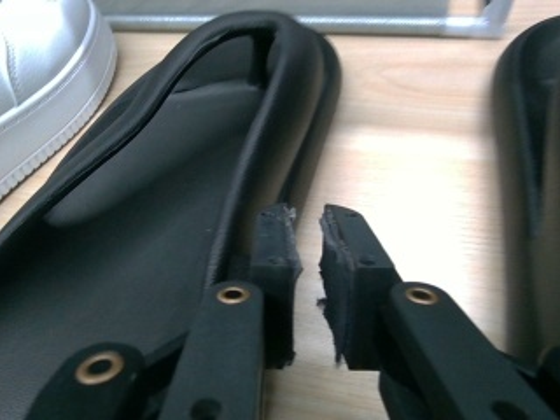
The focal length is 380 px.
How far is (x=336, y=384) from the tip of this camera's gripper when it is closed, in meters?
0.047

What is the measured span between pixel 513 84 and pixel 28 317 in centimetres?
20.9

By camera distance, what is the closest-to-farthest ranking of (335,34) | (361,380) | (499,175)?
(361,380)
(499,175)
(335,34)

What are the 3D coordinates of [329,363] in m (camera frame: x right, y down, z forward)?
(0.016, 0.049, 0.121)

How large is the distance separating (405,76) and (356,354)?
0.613ft

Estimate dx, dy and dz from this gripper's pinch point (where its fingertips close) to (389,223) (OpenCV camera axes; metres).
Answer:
(0.038, -0.003, 0.042)

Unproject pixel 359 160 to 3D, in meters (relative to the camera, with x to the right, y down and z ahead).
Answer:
(0.037, -0.023, 0.180)

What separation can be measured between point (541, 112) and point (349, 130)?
81mm

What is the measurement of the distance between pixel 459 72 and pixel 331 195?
117 mm

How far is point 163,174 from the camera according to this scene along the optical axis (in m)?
0.177

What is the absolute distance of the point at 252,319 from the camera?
0.207 ft

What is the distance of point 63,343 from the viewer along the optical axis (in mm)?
109

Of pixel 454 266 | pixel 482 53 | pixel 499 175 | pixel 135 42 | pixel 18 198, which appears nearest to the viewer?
pixel 454 266

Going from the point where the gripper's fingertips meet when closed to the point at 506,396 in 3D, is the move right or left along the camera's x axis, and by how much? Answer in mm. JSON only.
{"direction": "right", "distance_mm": 22}

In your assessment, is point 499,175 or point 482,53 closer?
point 499,175

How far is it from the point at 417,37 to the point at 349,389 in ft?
0.729

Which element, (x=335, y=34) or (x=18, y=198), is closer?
(x=18, y=198)

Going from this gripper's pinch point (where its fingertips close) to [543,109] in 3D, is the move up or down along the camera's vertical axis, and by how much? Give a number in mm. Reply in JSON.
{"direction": "up", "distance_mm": 48}

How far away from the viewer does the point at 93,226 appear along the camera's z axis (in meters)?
0.159

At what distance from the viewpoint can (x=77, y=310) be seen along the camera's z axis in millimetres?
121

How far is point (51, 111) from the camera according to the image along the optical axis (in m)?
0.202

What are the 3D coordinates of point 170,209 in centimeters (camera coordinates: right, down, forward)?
(-4.7, 0.0, 16.3)

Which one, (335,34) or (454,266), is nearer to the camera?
(454,266)

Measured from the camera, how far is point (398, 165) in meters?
0.175

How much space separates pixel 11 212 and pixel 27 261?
0.058 metres

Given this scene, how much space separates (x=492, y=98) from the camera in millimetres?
189

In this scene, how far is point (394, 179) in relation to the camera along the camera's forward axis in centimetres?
16.9
